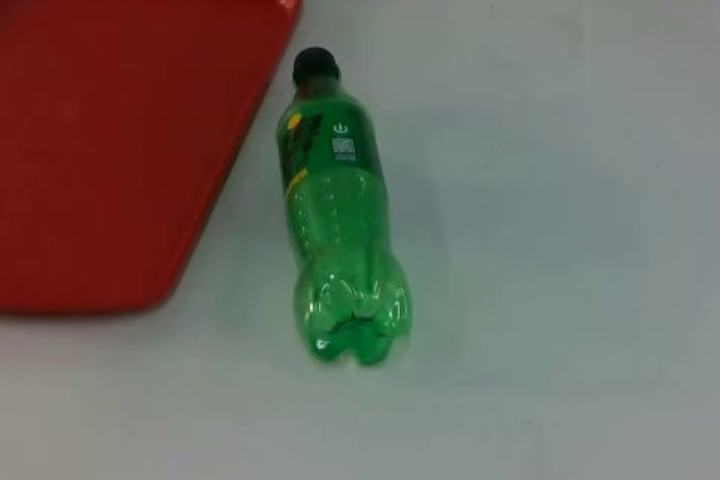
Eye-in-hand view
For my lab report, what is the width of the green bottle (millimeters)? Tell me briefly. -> 56mm or so.
